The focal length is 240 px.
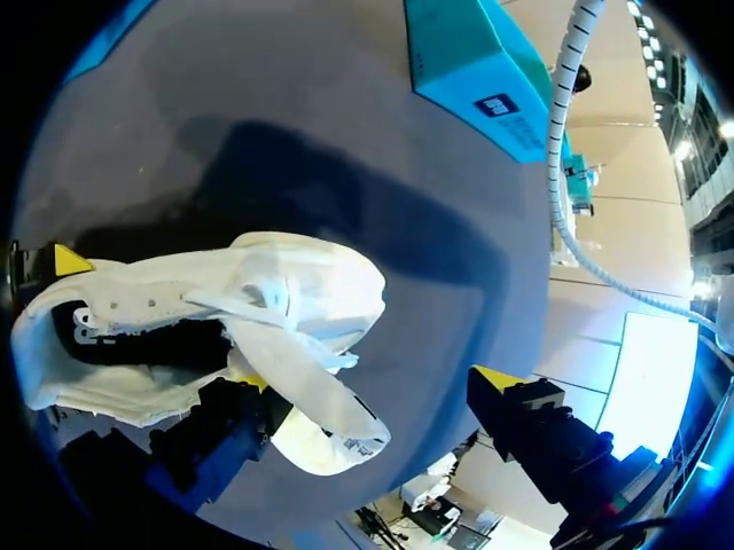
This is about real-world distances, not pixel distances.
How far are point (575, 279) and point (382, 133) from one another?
6.663ft

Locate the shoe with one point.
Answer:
(172, 309)

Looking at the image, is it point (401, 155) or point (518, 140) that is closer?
point (401, 155)

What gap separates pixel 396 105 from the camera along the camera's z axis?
0.234 m

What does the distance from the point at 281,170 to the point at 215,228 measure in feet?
0.239

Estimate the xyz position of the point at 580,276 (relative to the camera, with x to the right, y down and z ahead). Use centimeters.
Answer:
(160.6, -4.1, 147.7)

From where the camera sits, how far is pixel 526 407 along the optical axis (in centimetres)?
6.4

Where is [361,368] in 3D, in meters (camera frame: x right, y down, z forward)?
(-0.023, 0.093, 0.248)

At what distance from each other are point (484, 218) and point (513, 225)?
13.2 cm

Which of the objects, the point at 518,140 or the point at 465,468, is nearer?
the point at 518,140

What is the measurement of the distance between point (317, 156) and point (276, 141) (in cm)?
4.0

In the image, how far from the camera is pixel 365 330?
177 mm

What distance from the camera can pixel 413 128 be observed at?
25.4 cm

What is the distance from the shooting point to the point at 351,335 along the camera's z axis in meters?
0.167

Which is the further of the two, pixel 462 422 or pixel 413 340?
pixel 462 422

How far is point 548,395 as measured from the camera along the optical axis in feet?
0.212

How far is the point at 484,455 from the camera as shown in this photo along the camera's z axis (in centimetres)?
180.7

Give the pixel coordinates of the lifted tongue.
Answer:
(310,384)

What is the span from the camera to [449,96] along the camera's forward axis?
25.2 cm
